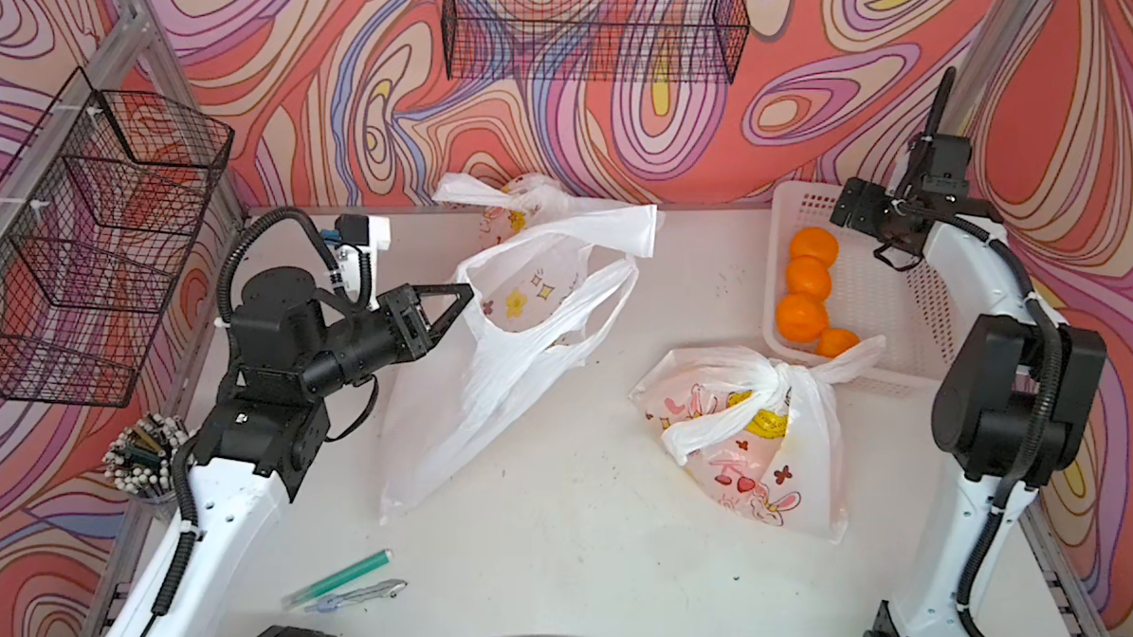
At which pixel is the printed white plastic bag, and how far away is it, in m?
(762, 435), 0.832 m
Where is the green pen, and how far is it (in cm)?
(294, 597), 81.2 cm
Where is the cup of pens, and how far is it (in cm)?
(141, 452), 77.1 cm
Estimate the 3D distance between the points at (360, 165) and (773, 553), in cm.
86.4
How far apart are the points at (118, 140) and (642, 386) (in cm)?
76.1
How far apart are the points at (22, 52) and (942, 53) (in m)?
1.204
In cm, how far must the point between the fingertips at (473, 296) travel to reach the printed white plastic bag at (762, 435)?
39.8
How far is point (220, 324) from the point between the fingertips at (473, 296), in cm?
24.4
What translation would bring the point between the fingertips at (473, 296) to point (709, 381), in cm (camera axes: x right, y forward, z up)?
27.1, 13.9, -10.6
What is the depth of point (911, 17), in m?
0.998
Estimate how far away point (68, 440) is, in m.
0.833
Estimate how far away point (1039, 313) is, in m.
0.582
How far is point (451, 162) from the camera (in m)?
1.191
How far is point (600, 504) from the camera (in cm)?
89.3
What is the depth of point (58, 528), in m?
0.804
